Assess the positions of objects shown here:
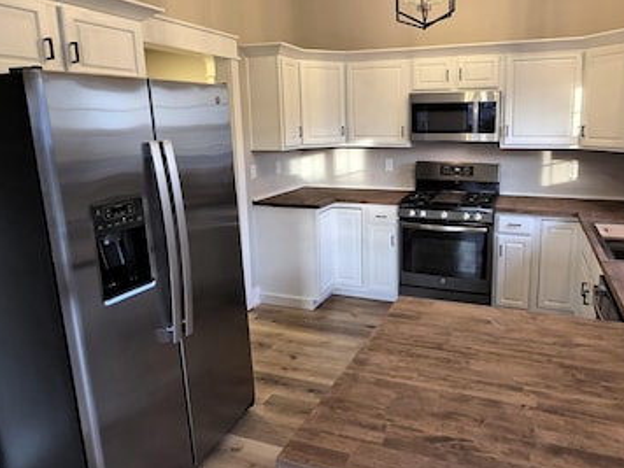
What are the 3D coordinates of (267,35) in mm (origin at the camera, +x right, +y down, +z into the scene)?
(-366, -1807, 4007)

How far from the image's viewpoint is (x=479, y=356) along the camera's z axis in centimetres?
129

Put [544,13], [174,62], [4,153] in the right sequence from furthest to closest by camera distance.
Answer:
[174,62]
[544,13]
[4,153]

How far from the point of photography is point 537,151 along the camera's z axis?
3687mm

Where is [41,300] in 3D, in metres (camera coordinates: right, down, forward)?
(-0.92, 0.22, 1.79)

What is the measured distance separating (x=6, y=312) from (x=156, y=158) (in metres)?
0.77

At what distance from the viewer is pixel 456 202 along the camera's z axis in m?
3.67

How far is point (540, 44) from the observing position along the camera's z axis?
10.4 feet

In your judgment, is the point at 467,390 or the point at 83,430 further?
the point at 83,430

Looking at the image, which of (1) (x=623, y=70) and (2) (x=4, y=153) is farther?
(1) (x=623, y=70)

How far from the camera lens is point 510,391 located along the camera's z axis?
1117mm

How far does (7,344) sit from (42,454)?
45 centimetres

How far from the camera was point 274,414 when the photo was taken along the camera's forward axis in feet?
8.89

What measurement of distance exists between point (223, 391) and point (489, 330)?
1.55 m

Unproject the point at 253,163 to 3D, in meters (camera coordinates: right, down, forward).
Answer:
(-0.46, -0.63, 3.98)

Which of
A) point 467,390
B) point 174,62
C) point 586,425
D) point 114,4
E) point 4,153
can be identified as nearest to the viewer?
point 586,425

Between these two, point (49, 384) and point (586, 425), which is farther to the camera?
point (49, 384)

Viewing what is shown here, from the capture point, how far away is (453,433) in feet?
3.28

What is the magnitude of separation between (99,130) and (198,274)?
0.80m

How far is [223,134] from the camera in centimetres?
232

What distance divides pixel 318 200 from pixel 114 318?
7.54 feet

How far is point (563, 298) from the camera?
10.6 ft

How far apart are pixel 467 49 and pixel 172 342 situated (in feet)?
10.0
